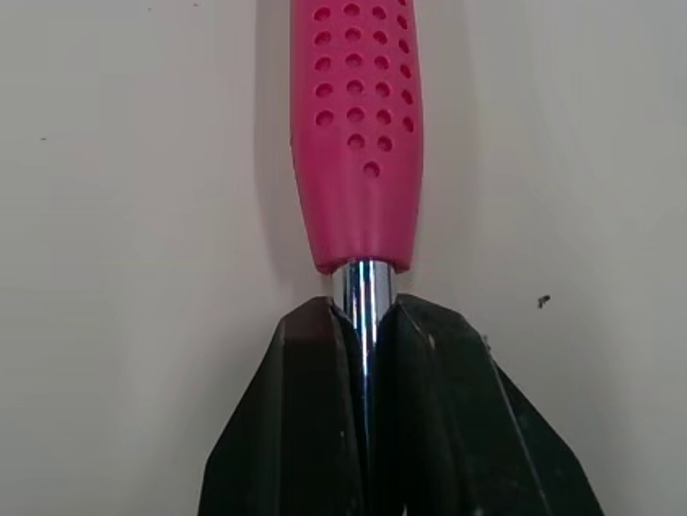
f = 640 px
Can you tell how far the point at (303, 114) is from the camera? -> 0.098 m from the camera.
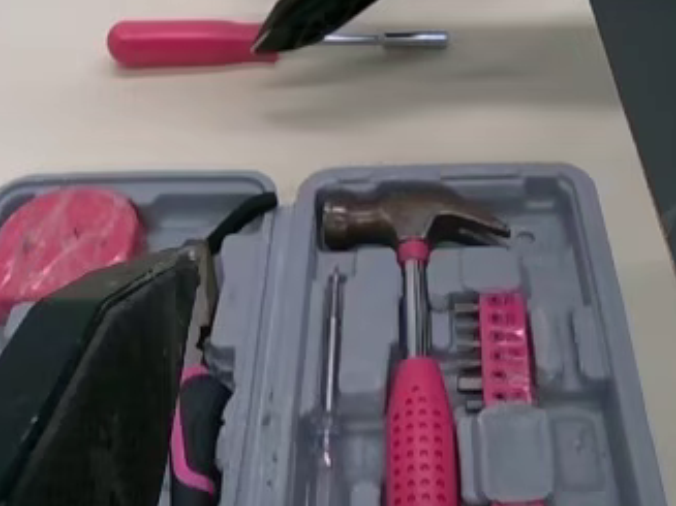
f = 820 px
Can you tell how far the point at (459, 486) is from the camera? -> 0.257 m from the camera.
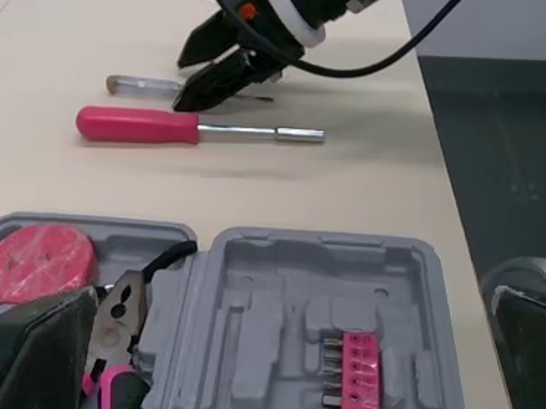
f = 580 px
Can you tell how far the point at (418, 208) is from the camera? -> 0.364 m from the camera.
